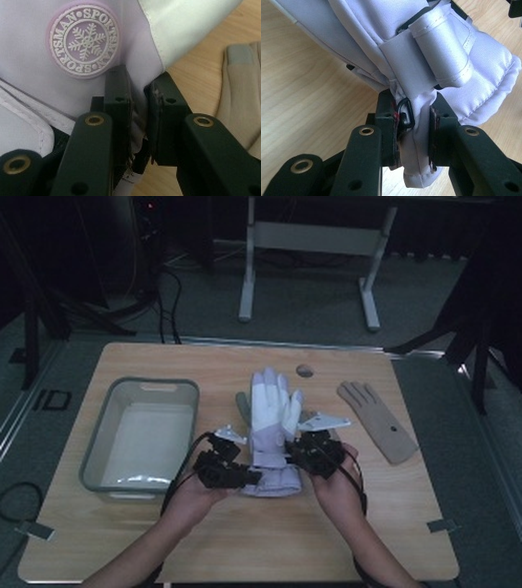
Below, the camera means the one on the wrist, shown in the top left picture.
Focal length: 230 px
Operator: I want to know how far the round lilac badge seen at column 85, row 39 is from the camera.
1. 55 millimetres
2. 95 millimetres
Robot: 2
Operator: Wider than 60 millimetres? I mean the round lilac badge seen at column 85, row 39.
1. Yes
2. No
Robot: 2
